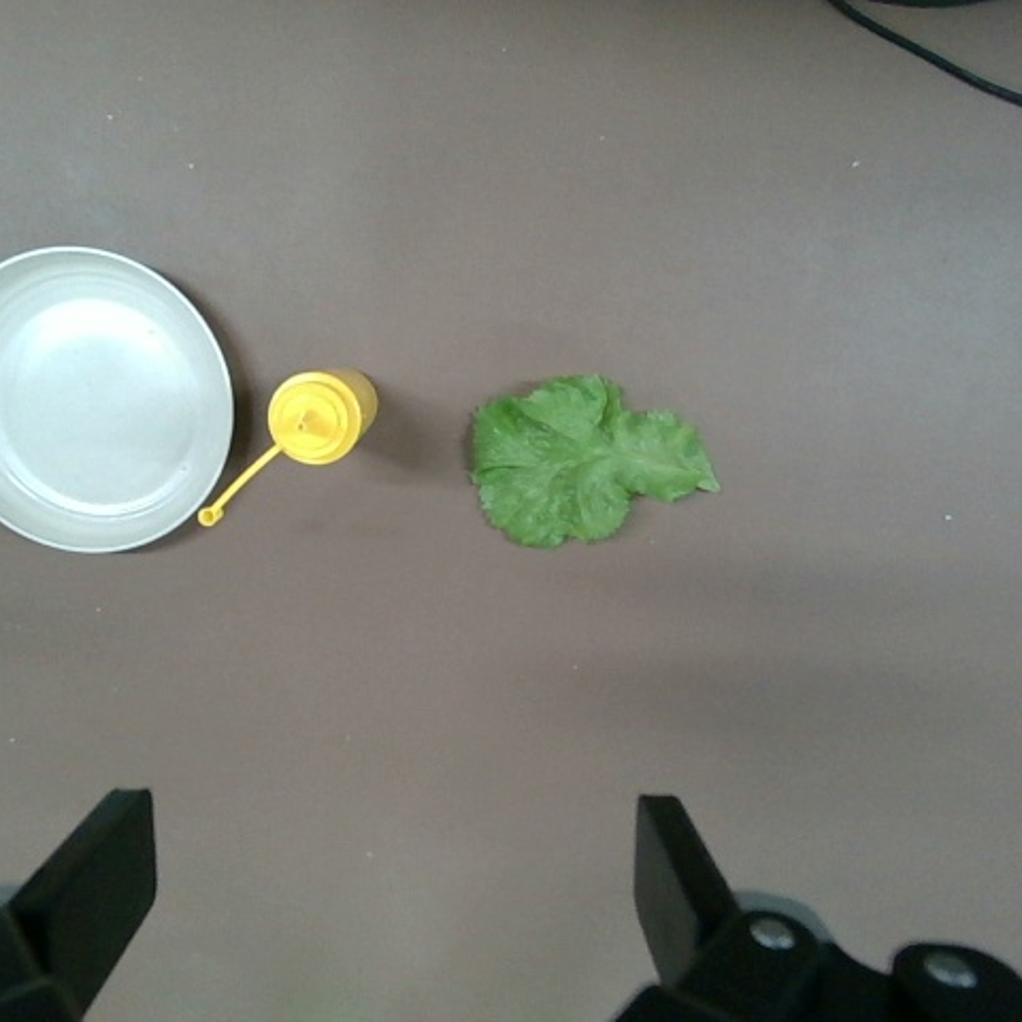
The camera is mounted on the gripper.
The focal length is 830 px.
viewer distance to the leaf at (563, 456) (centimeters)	55.6
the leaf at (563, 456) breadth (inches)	5.8
